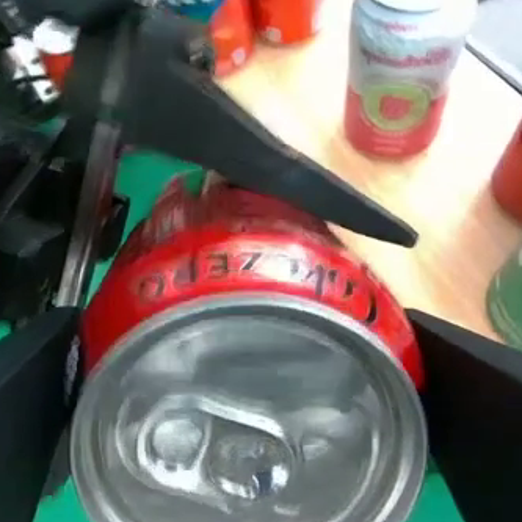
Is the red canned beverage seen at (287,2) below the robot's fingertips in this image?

No.

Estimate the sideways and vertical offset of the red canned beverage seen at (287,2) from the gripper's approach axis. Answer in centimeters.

It's 5.7 centimeters right and 9.4 centimeters up.

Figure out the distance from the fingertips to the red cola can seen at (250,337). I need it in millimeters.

I'd put it at 36 millimeters.

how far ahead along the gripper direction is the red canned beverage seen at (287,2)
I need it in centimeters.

Estimated 33.2 centimeters.

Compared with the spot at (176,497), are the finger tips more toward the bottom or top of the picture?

The finger tips are nearer the top of the picture than the spot at (176,497).

